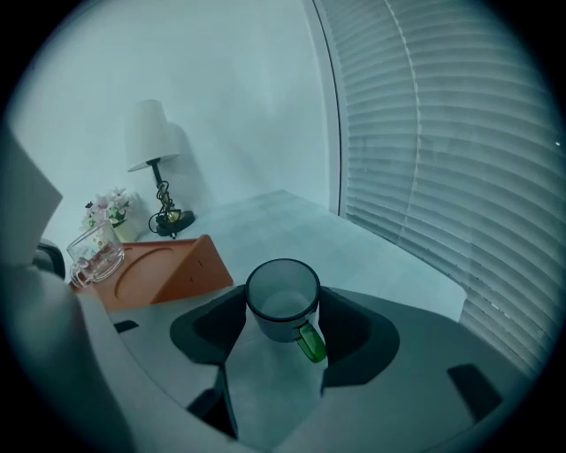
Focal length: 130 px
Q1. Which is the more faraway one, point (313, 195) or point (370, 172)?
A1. point (313, 195)

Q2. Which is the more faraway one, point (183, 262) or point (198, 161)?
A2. point (198, 161)

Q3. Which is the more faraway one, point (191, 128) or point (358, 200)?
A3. point (191, 128)

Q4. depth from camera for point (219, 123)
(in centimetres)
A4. 36.2 centimeters

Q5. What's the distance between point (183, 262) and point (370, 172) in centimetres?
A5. 32.4 centimeters

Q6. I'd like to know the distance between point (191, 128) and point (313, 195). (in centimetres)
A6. 45.8 centimeters

